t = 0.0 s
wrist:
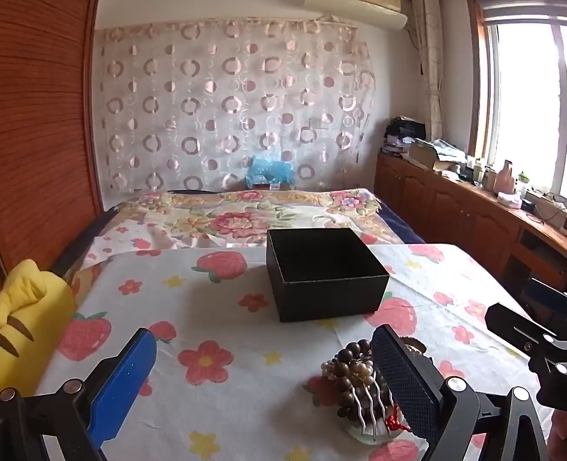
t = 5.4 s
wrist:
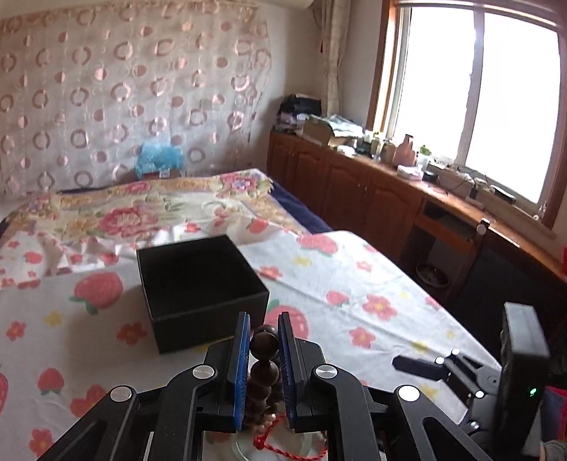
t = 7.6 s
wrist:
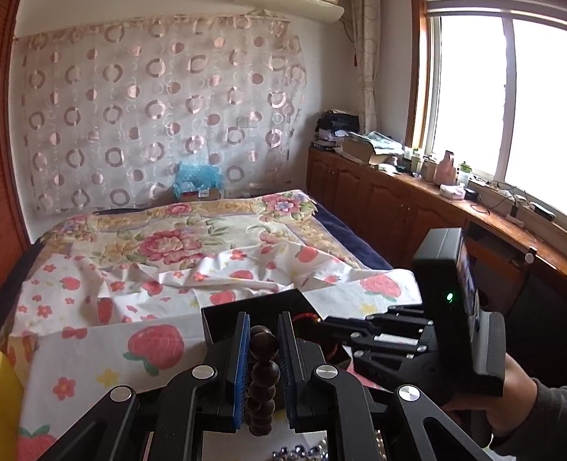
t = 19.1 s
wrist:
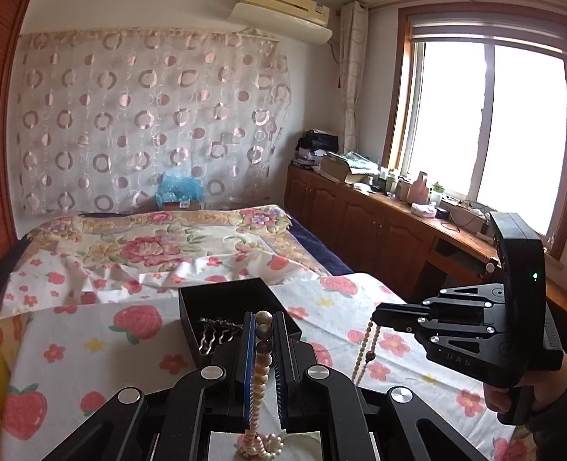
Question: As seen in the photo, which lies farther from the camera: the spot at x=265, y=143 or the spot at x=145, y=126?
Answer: The farther one is the spot at x=265, y=143.

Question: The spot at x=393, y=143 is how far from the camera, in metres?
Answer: I'd estimate 1.92 m.

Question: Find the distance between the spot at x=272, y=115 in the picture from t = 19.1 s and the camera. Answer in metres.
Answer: Its depth is about 2.14 m.

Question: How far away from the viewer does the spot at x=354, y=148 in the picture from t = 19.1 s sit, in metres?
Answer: Around 2.22 m.

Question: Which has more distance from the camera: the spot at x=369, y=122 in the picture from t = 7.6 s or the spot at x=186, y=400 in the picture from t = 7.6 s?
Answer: The spot at x=369, y=122 in the picture from t = 7.6 s, by depth.

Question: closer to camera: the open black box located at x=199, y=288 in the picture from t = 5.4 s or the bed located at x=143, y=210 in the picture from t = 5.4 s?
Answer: That would be the open black box.

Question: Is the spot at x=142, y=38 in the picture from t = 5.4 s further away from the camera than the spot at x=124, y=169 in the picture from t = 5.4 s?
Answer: No.

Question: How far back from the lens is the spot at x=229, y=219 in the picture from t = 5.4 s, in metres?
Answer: 1.01 m, roughly.

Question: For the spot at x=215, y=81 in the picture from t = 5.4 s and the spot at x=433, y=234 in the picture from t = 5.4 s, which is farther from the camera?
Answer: The more distant is the spot at x=215, y=81 in the picture from t = 5.4 s.

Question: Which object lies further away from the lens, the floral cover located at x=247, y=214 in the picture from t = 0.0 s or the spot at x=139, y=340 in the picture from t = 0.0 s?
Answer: The floral cover located at x=247, y=214 in the picture from t = 0.0 s is further away.

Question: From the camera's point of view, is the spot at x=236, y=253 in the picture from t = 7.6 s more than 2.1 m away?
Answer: No.

